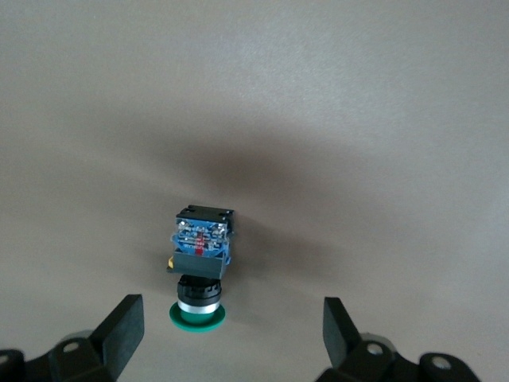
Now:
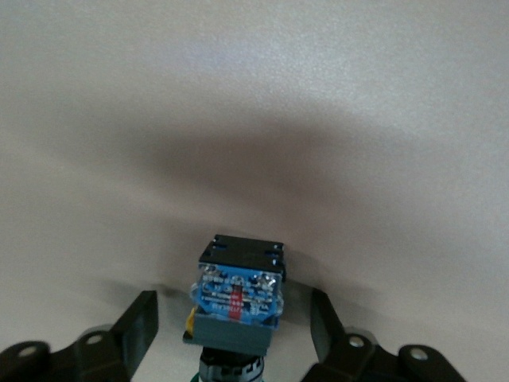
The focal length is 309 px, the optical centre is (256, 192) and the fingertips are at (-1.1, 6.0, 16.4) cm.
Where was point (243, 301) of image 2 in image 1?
[204, 242]
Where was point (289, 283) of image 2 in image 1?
[239, 237]
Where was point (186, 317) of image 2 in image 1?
[169, 258]
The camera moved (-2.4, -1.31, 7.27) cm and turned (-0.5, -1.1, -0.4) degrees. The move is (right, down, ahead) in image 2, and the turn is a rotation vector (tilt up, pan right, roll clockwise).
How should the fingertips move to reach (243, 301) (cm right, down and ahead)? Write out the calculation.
In image 1: (204, 242)
Lens distortion: small
Corrected for the turn = (204, 242) rotated by (0.5, 1.1, 0.4) degrees = (210, 239)
Disparity in y = 239 - 301 = -62 px
Pixels from centre = 239 - 192 = 47 px
Depth = (focal length * move down - pixels from centre * move ahead) / disparity = (309 * (-1.31) - 47 * 7.27) / (-62) = (-404.79 - 341.69) / (-62) = -746.48 / (-62) = 12.0 cm
Right of the camera = (x - centre x) * depth / focal length = (243 - 256) * 12.0 / 309 = -0.5 cm
Down from the camera = (y - centre y) * depth / focal length = (301 - 192) * 12.0 / 309 = 4.2 cm
From the fingertips = (right, down, depth) - fingertips = (-0.5, 4.2, 12.0) - (-1.1, 6.0, 16.4) = (0.6, -1.8, -4.4) cm
Between the fingers? no
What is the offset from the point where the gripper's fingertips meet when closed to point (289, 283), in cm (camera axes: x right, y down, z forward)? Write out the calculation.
In image 1: (239, 237)
Lens distortion: small
Corrected for the turn = (239, 237) rotated by (0.5, 1.1, 0.4) degrees = (245, 234)
Disparity in y = 234 - 283 = -49 px
Pixels from centre = 234 - 192 = 42 px
Depth = (focal length * move down - pixels from centre * move ahead) / disparity = (309 * (-1.31) - 42 * 7.27) / (-49) = (-404.79 - 305.34) / (-49) = -710.13 / (-49) = 14.5 cm
Right of the camera = (x - centre x) * depth / focal length = (289 - 256) * 14.5 / 309 = 1.5 cm
Down from the camera = (y - centre y) * depth / focal length = (283 - 192) * 14.5 / 309 = 4.3 cm
From the fingertips = (right, down, depth) - fingertips = (1.5, 4.3, 14.5) - (-1.1, 6.0, 16.4) = (2.6, -1.7, -1.9) cm
Between the fingers? no
